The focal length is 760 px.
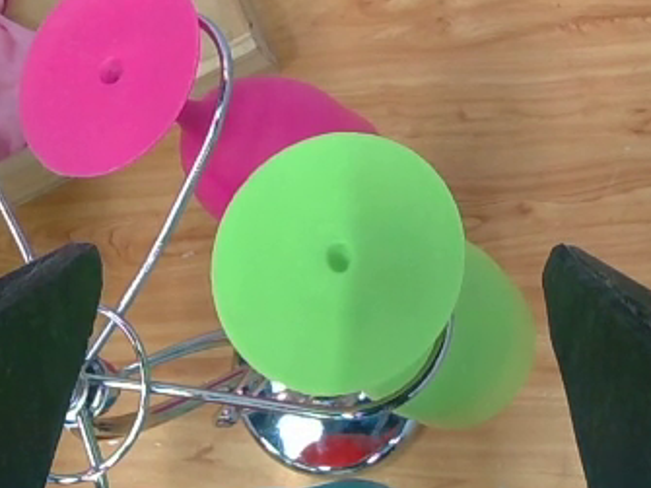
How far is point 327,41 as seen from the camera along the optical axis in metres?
0.595

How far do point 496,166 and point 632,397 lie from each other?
0.450 m

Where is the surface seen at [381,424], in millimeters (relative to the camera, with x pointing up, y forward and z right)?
(-121, 527, 39)

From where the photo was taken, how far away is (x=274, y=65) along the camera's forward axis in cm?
59.1

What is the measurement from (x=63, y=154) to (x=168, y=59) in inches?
1.88

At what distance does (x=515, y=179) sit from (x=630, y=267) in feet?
0.321

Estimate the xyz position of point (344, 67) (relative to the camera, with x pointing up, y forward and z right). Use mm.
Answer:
(140, 588, 15)

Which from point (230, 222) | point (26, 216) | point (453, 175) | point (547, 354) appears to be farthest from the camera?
point (26, 216)

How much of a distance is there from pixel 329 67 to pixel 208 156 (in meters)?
0.370

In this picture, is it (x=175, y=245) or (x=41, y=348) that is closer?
(x=41, y=348)

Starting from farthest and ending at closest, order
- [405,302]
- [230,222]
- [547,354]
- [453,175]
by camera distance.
[453,175] > [547,354] > [230,222] > [405,302]

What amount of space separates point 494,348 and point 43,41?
0.204 meters

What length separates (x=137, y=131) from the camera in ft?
0.789

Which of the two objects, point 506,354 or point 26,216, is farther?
point 26,216

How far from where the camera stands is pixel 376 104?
576 millimetres

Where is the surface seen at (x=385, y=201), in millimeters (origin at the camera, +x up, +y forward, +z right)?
(12, 215, 17)

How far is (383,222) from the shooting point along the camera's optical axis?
8.44 inches

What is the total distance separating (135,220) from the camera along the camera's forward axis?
0.620 meters

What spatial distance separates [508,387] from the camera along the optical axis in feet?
1.095

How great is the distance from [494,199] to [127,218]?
29.5 cm

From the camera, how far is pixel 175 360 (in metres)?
0.592

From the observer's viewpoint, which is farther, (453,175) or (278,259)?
(453,175)

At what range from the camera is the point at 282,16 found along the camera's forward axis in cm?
60.9
